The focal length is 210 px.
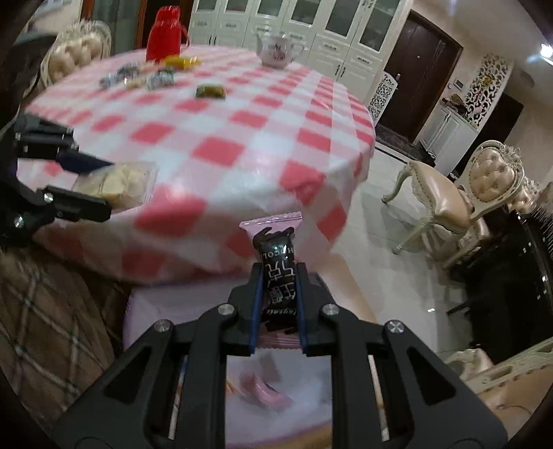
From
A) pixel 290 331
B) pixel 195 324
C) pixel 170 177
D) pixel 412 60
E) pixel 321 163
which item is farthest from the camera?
pixel 412 60

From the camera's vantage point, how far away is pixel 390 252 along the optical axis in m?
1.27

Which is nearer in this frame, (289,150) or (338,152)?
(289,150)

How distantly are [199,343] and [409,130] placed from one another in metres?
3.94

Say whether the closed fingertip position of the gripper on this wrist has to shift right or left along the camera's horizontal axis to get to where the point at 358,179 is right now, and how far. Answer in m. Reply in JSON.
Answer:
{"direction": "right", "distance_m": 0.143}

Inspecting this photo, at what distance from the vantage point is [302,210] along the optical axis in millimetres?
262

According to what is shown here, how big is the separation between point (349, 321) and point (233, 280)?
267 mm

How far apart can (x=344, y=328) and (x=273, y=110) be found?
14.82 inches

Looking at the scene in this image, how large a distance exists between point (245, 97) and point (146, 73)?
0.37m

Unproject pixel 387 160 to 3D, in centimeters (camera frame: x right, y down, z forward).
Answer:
(127.9, -65.0, 222.3)

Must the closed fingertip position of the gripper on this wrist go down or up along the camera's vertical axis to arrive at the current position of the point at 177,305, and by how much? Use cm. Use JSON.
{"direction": "down", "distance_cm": 10.1}

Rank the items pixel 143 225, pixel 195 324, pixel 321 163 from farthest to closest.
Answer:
pixel 321 163, pixel 143 225, pixel 195 324

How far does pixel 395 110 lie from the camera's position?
2779 millimetres

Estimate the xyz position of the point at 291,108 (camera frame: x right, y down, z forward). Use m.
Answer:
(0.022, -0.210, 0.384)

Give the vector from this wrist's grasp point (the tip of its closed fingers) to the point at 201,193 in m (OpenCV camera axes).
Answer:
(-0.075, -0.056, 0.061)

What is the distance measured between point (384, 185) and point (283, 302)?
6.469ft

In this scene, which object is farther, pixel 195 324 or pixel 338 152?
pixel 338 152

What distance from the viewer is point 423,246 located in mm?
1406

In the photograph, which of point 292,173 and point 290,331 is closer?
point 290,331

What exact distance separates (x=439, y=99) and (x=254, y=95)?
3.56 metres

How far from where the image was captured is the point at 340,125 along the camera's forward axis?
1.295ft

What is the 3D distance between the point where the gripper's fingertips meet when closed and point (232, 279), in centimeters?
20.6

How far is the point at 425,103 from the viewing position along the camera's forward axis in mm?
2499

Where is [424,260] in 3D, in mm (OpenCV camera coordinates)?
(1095, 348, 1304)

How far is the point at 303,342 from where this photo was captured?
0.07m

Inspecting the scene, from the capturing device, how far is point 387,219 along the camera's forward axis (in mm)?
1486

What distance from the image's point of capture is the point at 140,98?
30.7 centimetres
